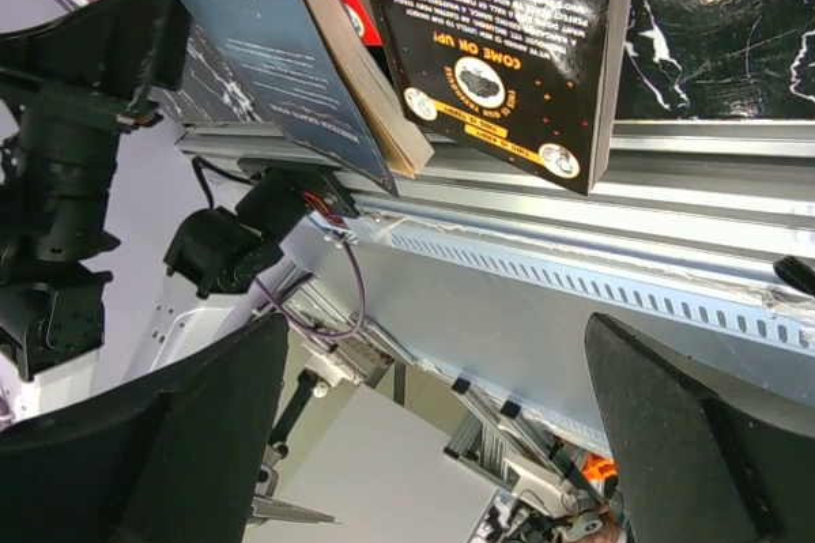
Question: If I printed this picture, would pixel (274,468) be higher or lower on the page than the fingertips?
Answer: Lower

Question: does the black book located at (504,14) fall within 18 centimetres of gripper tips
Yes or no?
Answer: Yes

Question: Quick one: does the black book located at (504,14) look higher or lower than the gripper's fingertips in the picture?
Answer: Higher

